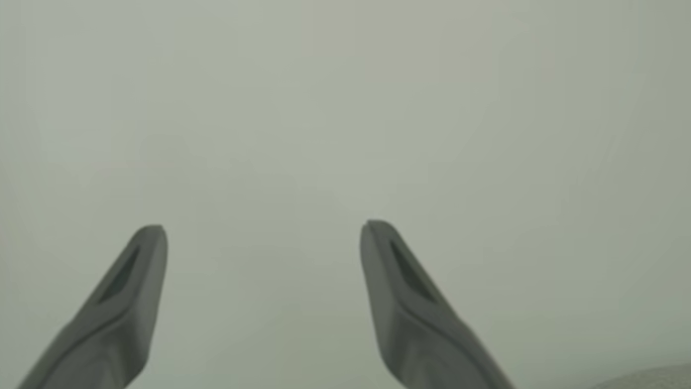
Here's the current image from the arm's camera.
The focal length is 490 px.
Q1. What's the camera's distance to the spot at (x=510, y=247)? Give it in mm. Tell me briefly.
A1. The spot at (x=510, y=247) lies at roughly 346 millimetres from the camera.

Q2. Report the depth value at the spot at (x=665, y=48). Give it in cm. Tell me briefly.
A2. From where the picture was taken, the spot at (x=665, y=48) is about 31.3 centimetres away.

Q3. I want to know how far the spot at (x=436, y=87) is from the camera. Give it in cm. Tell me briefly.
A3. The spot at (x=436, y=87) is at a depth of 31.8 centimetres.

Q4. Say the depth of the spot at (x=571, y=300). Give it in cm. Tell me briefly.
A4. The distance between the lens and the spot at (x=571, y=300) is 35.7 centimetres.

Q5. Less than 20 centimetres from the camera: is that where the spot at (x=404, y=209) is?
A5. no

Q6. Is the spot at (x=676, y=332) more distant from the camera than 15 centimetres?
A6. yes

